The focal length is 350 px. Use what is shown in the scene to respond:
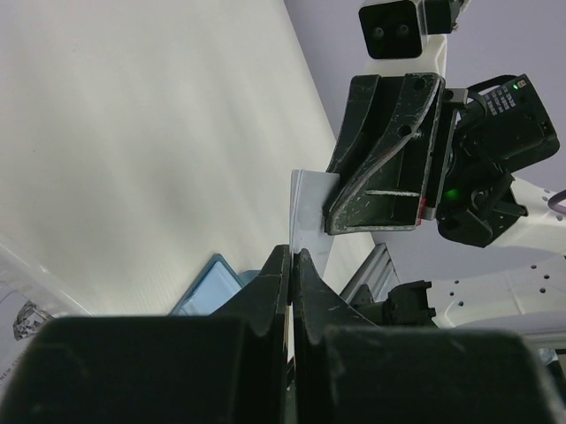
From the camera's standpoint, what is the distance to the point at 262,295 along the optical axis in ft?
0.303

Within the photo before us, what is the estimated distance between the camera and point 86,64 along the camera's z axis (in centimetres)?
32.4

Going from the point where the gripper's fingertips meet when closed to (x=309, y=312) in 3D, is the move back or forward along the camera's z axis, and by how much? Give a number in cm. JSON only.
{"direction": "back", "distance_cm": 6.9}

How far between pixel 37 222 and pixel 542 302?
1.848 ft

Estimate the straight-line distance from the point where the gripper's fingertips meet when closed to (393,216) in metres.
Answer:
0.107

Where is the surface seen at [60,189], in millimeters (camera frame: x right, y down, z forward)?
(-182, -19, 275)

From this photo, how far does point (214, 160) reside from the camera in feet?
1.440

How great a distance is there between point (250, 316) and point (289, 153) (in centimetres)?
55.2

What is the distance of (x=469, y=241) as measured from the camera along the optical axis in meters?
0.332

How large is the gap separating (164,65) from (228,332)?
0.444 m

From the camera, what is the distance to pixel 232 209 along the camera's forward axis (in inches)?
17.34

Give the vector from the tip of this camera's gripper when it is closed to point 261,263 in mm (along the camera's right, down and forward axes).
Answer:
(-36, 49, 310)

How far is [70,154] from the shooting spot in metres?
0.288

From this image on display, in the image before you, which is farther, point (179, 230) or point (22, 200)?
point (179, 230)

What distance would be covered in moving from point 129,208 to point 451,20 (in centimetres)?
29.8

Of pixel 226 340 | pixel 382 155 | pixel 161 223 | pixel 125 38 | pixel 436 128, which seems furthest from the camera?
pixel 125 38

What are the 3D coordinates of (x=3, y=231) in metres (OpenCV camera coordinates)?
(-0.195, 0.013, 0.234)

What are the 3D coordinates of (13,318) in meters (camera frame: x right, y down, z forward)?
(-0.181, 0.070, 0.226)

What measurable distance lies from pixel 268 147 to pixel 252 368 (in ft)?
1.730

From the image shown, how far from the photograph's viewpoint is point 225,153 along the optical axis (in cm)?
46.0

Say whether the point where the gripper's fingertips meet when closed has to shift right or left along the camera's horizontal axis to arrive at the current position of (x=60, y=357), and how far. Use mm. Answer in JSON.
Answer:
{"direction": "left", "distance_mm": 22}

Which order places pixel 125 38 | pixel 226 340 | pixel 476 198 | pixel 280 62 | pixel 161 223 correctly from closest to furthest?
pixel 226 340 < pixel 476 198 < pixel 161 223 < pixel 125 38 < pixel 280 62

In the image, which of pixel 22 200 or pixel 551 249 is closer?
pixel 22 200

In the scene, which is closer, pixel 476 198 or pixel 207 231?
pixel 476 198

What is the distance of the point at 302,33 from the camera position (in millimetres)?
849

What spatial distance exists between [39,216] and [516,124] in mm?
367

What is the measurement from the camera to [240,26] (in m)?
0.589
